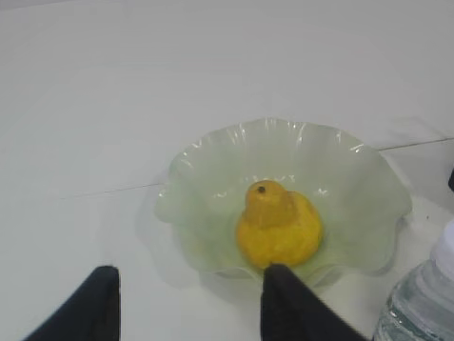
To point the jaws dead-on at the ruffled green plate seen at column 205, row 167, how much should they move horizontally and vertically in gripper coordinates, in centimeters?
Move the gripper 2.0 cm right and 9.3 cm down.

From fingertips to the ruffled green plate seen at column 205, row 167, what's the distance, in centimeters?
I estimate 36.5 cm.

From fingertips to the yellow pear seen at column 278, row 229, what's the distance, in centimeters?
I estimate 27.4 cm.

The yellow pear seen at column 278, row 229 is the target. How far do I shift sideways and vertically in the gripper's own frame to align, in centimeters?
The alignment correction needed for the yellow pear seen at column 278, row 229 in the end effector's frame is 7.6 cm right and 10.6 cm down.

